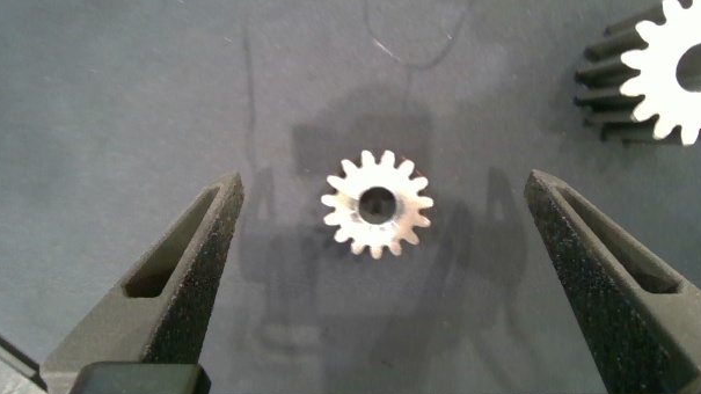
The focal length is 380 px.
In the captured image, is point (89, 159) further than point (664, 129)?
Yes

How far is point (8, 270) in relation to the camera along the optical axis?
18.3 cm

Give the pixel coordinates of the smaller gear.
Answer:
[377, 204]

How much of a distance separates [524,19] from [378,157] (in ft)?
0.259

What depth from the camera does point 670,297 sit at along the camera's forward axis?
0.075 metres

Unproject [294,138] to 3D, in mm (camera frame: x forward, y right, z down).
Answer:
(162, -24, -25)

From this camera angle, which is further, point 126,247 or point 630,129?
point 126,247

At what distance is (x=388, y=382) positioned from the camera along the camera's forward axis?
18.1cm

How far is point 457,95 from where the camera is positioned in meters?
0.155

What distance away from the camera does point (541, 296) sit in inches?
6.62

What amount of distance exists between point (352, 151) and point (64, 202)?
138 millimetres

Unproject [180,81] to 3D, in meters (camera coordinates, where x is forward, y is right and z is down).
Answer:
(0.161, -0.073, -0.049)

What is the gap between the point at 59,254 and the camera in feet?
0.589

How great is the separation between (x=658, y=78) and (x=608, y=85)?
0.76 inches

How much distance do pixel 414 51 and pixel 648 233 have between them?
126 mm

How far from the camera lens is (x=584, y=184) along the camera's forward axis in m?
0.158

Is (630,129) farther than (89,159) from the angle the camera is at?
No

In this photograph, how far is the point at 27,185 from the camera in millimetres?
174
